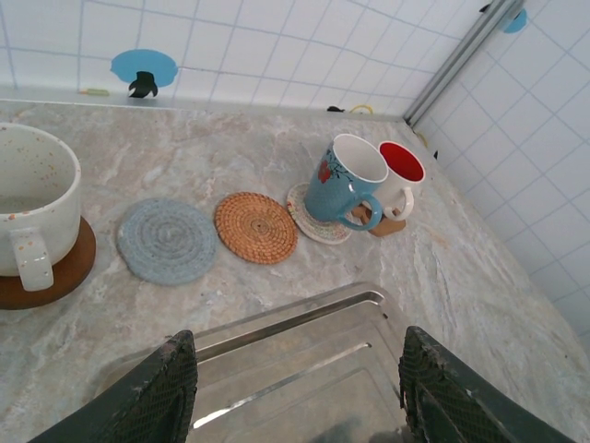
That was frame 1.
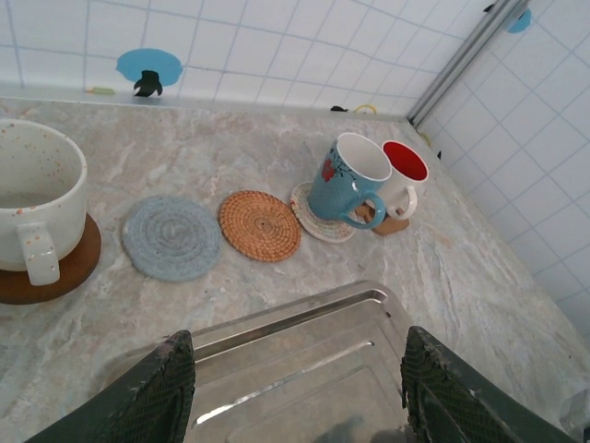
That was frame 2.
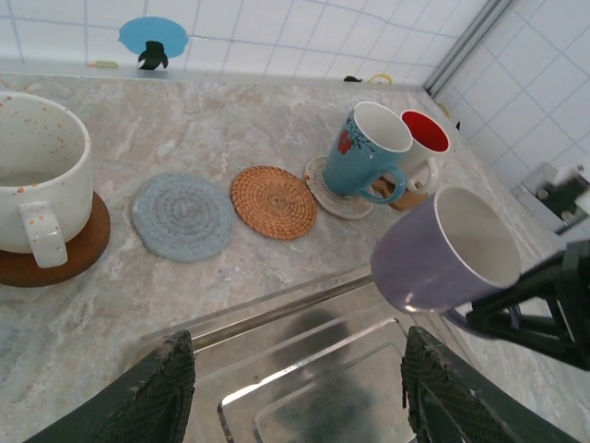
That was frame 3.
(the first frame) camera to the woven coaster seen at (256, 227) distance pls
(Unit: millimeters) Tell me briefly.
Somewhere near 449 millimeters.
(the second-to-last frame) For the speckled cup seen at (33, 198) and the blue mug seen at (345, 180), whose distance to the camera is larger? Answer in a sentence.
The blue mug is further.
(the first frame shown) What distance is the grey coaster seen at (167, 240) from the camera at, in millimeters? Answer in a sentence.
Its depth is about 384 millimeters.
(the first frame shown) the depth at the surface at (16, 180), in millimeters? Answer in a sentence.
The depth is 309 millimeters.
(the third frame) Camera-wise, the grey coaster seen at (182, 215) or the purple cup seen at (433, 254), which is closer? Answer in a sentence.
It's the purple cup.
